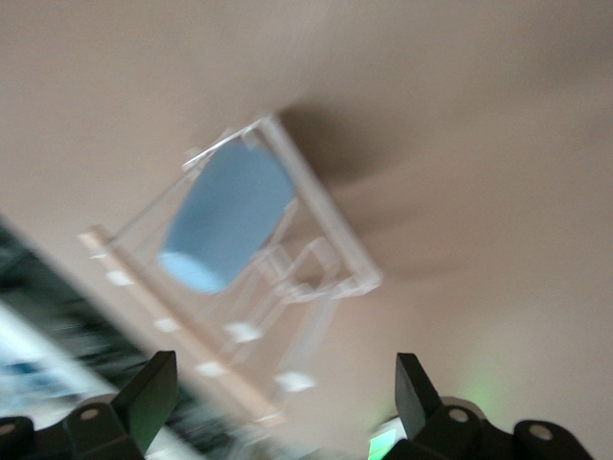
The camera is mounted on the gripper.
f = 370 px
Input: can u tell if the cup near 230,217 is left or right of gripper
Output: Left, I think.
